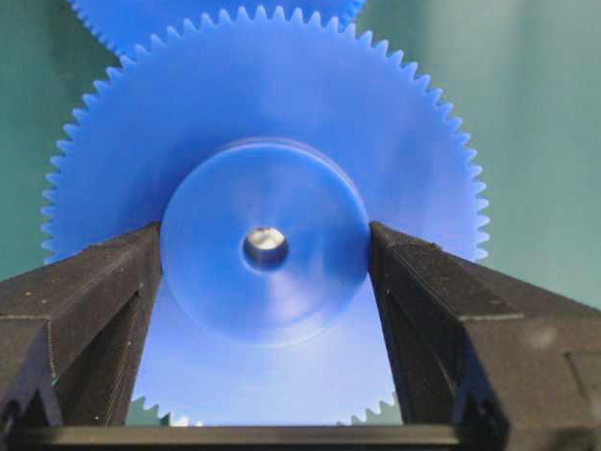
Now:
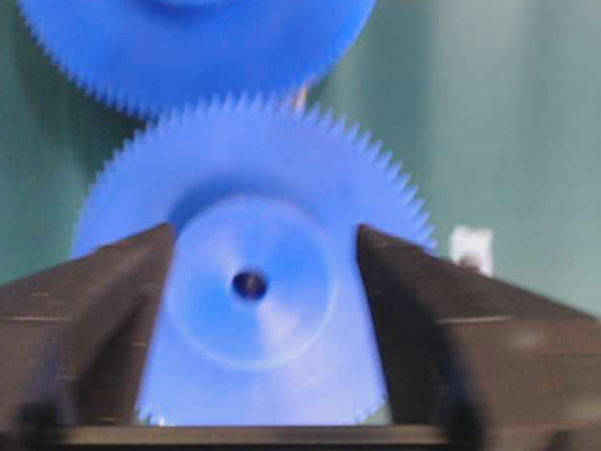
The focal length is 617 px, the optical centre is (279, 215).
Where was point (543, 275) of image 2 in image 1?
[520, 242]
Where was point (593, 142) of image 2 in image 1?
[565, 122]
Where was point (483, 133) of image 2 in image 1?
[466, 113]
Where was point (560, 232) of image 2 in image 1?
[536, 203]
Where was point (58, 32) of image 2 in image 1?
[91, 15]
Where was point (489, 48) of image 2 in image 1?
[472, 38]
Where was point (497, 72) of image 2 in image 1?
[479, 59]
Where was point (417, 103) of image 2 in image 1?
hidden
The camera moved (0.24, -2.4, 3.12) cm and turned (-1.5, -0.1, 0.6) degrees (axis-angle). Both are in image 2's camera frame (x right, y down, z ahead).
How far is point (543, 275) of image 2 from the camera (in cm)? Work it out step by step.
Match in image 1: (520, 242)
Lens distortion: small
With the camera's turn undone = (520, 242) rotated by (1.5, 0.1, -0.6) degrees = (521, 223)
Disparity in y = 223 − 275 = -52 px
Pixels from centre = 223 − 215 = 8 px
Depth = (focal length × move down − pixels from centre × move ahead) ÷ disparity = (617 × (-2.4) − 8 × 3.12) ÷ (-52) = (-1480.8 − 24.96) ÷ (-52) = -1505.76 ÷ (-52) = 29.0 cm
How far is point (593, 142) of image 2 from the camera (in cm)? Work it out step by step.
Match in image 1: (565, 122)
Lens distortion: small
With the camera's turn undone = (565, 122) rotated by (1.5, 0.1, -0.6) degrees = (566, 102)
Disparity in y = 102 − 142 = -40 px
Pixels from centre = 102 − 215 = -113 px
Depth = (focal length × move down − pixels from centre × move ahead) ÷ disparity = (617 × (-2.4) − (-113) × 3.12) ÷ (-40) = (-1480.8 − (-352.56)) ÷ (-40) = -1128.24 ÷ (-40) = 28.2 cm
